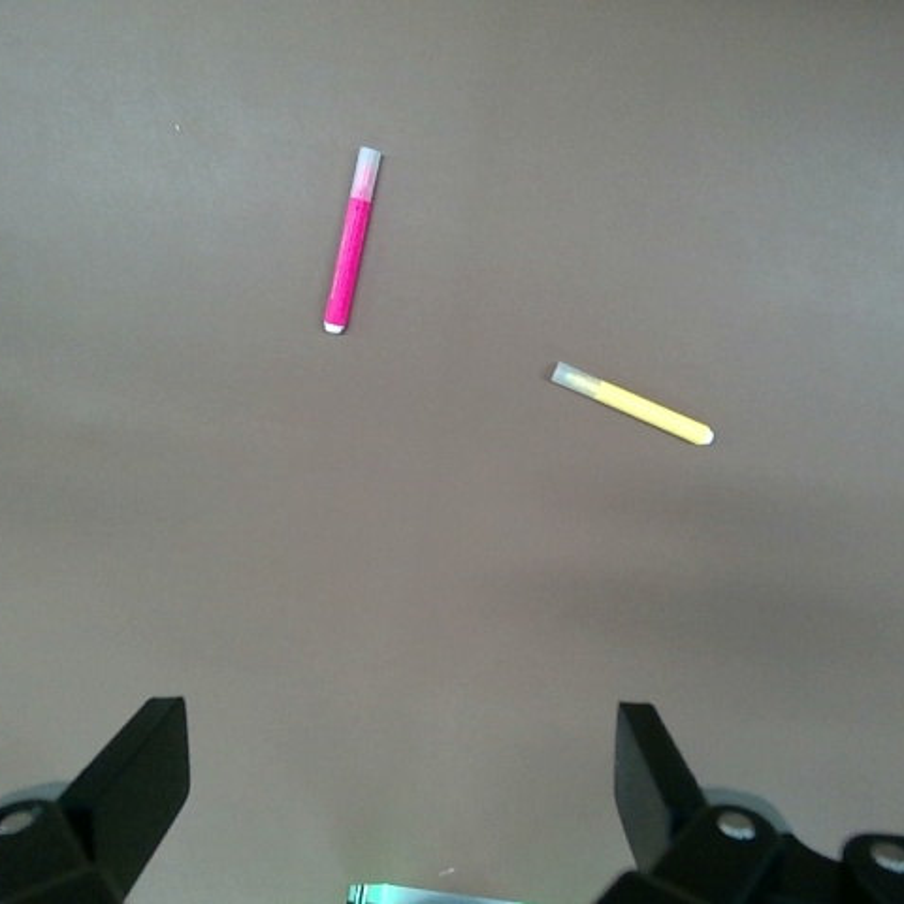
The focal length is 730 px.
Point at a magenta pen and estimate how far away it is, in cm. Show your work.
Pixel: (368, 159)
Endpoints: (334, 331), (369, 150)
Size in the image = sqrt((369 - 334)^2 + (331 - 150)^2) = 184 px
True size: about 13.3 cm
Depth = focal length * true size / size in the image = 730 * 13.3 / 184 = 52.8 cm
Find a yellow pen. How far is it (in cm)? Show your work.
Pixel: (569, 377)
Endpoints: (556, 371), (713, 440)
Size in the image = sqrt((713 - 556)^2 + (440 - 371)^2) = 171 px
True size: about 13.5 cm
Depth = focal length * true size / size in the image = 730 * 13.5 / 171 = 57.6 cm
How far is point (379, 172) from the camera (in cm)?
52.9
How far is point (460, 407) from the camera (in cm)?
56.7
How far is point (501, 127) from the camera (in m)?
0.522
